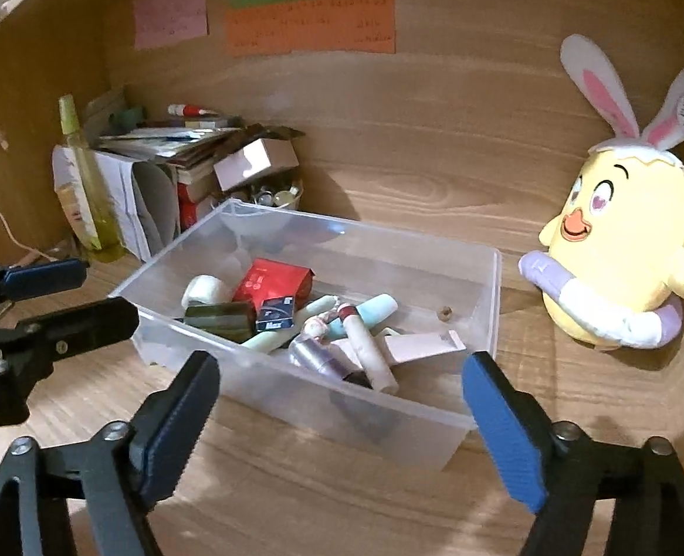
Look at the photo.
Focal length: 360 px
Question: Depth reading at pixel (389, 91) in centimetres?
Answer: About 34.3 cm.

Question: the depth at pixel (368, 524) in centimetres?
Answer: About 18.0 cm.

Question: Looking at this photo, what's the depth of pixel (359, 71) in centimetres?
Answer: About 34.0 cm.

Question: Between pixel (611, 271) and pixel (215, 259), which is further from where the shot was taken?
Answer: Pixel (215, 259).

Question: What's the depth of pixel (255, 286) in this frame in centimetres?
Answer: About 31.6 cm.

Question: What depth does the camera see pixel (237, 234) at in centimetres?
Answer: About 35.8 cm.

Question: How far apart, point to point, are pixel (255, 286) and pixel (359, 71) in centimetres?
Answer: About 24.7 cm.

